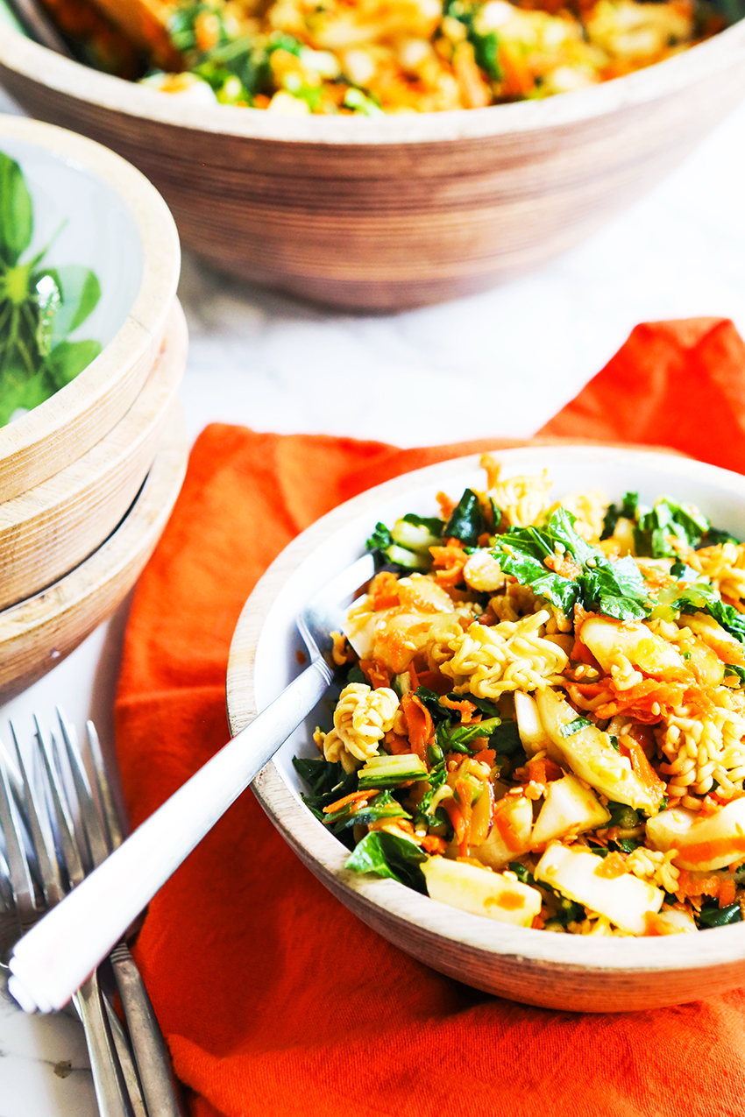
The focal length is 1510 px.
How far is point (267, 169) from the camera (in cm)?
59.3
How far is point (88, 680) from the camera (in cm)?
56.9
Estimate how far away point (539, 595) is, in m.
0.47
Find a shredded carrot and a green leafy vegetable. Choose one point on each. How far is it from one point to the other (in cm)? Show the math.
Shredded carrot: at (418, 724), depth: about 46.3 cm
Green leafy vegetable: at (591, 561), depth: about 48.0 cm
Offset across the image: about 7.5 cm
Depth offset = 48.0 - 46.3 = 1.7 cm
Straight-line distance = sqrt(offset across the image^2 + depth offset^2) = sqrt(7.5^2 + 1.7^2) = 7.7 cm
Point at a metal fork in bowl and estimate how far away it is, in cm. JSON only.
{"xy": [172, 827], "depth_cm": 40.2}
